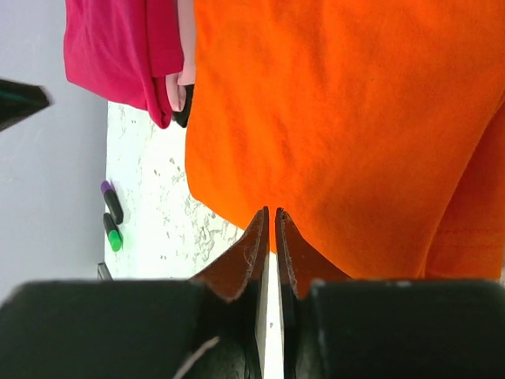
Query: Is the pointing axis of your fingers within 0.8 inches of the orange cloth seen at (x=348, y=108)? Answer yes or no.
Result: no
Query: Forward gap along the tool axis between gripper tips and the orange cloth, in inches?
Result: About 1.6 inches.
